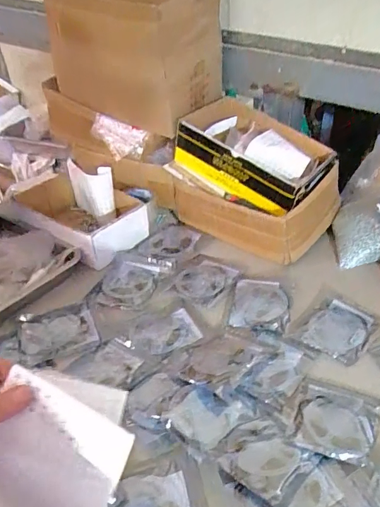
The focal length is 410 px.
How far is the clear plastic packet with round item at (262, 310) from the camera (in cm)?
79.5
